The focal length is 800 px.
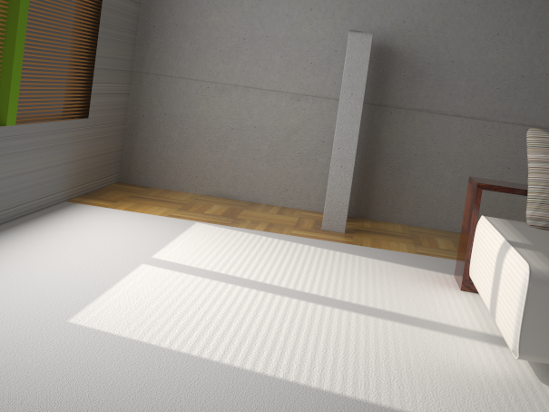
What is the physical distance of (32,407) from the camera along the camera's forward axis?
9.18 feet

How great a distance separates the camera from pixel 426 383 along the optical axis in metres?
3.49

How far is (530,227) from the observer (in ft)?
15.9

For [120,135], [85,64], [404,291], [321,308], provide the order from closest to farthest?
[321,308] → [404,291] → [85,64] → [120,135]

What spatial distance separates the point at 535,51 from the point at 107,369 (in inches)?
216

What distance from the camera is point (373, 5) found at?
290 inches

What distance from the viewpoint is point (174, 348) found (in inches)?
139

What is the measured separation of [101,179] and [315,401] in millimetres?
4643

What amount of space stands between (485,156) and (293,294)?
3.52m

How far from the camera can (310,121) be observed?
7.60 m

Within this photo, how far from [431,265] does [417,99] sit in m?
2.11

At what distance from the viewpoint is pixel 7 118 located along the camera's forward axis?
5.23 meters

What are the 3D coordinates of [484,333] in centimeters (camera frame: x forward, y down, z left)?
(435, 68, -113)

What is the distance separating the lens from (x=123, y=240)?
5.45 m

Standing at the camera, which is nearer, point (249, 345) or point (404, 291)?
point (249, 345)

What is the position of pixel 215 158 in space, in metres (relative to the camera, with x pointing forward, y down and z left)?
(7.75, -0.46, 0.57)

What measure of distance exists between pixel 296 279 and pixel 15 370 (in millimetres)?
2211

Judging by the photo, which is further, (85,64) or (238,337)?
(85,64)

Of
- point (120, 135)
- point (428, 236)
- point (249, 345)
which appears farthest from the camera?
point (120, 135)

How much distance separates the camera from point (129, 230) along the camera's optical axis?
228 inches

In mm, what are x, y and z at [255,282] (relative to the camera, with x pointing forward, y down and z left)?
(4787, 448, 110)

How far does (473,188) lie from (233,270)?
167 cm
